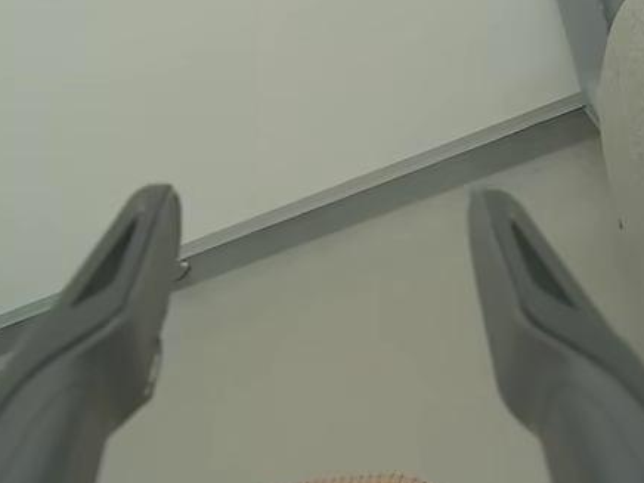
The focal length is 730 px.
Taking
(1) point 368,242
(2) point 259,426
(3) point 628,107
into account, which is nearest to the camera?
(3) point 628,107

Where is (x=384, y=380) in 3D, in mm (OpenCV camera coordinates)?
(61, 132, 726)

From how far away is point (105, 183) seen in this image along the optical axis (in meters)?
0.84

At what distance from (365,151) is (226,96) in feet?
0.56

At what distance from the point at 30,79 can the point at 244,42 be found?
235 mm

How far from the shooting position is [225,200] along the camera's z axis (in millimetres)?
866

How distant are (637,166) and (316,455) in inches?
16.05

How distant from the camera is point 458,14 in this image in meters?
0.73

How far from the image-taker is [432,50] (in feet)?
2.46

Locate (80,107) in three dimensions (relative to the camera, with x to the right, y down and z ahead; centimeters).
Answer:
(-26.4, -14.7, 77.4)

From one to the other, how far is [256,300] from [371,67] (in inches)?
12.58

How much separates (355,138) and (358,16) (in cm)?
14.6

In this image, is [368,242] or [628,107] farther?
[368,242]

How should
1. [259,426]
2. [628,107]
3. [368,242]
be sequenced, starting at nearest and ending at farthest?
[628,107] < [259,426] < [368,242]

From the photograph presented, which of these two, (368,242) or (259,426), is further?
(368,242)

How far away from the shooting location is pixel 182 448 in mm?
777

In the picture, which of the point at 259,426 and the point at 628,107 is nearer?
the point at 628,107

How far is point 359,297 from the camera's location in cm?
82.2

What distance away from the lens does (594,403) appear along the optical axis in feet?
0.26

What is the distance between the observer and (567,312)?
0.09 metres

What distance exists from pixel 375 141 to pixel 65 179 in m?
0.36

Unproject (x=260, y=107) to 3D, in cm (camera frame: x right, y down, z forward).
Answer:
(-6.7, -14.8, 78.5)

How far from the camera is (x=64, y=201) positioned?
2.804 ft
